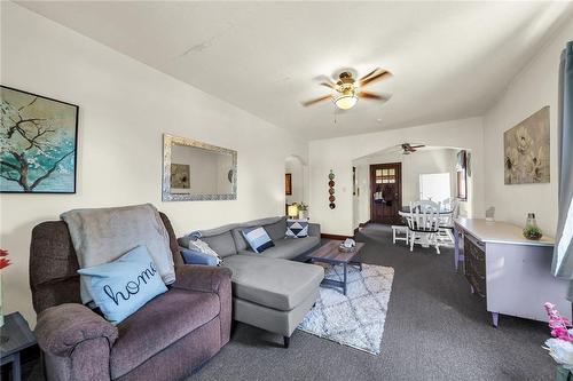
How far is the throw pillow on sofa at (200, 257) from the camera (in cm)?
216.4
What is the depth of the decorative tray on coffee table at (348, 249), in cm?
303.7
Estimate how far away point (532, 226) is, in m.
1.932
